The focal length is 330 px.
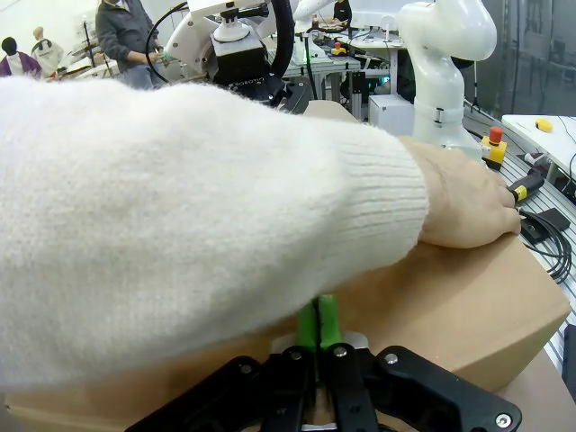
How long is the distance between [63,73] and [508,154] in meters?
4.444

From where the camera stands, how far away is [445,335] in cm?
14.9

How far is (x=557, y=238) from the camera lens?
48.8 centimetres

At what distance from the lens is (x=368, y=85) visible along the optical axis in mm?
2217

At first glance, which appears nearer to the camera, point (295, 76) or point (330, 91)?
point (295, 76)

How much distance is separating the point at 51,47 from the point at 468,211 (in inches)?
188.11

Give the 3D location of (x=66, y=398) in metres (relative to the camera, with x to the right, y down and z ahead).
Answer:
(-0.121, 0.097, 0.129)

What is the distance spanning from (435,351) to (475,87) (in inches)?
155.53

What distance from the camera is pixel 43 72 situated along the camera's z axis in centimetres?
299.5

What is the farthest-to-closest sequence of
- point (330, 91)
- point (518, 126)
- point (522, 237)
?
point (330, 91)
point (518, 126)
point (522, 237)

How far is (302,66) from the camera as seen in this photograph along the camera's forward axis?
1.896 meters

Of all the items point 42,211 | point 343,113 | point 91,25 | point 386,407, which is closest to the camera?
point 42,211

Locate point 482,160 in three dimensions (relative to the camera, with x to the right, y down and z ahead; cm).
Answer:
(50.5, -15.4, 72.8)

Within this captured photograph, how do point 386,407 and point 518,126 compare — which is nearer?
point 386,407

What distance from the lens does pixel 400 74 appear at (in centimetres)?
210.4

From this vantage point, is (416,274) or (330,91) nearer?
(416,274)

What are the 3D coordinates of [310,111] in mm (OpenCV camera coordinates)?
(51, -245, 704)

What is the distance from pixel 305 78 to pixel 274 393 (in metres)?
2.316

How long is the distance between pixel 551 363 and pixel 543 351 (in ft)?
0.050

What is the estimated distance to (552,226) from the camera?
0.509 metres

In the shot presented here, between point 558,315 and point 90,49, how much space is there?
489.4 cm

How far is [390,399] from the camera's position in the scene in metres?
0.095

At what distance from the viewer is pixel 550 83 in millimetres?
2133
